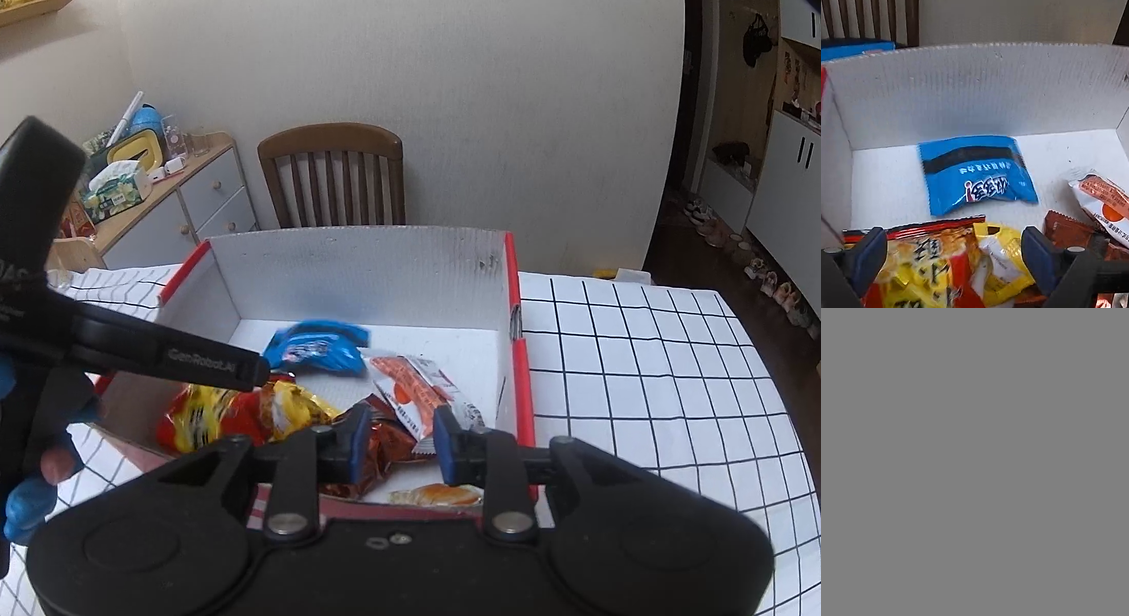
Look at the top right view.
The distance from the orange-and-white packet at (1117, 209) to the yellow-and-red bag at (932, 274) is 0.14m.
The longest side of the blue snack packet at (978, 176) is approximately 0.09m.
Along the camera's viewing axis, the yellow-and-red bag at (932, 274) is 0.19m out.
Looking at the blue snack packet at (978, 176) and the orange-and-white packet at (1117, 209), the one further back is the blue snack packet.
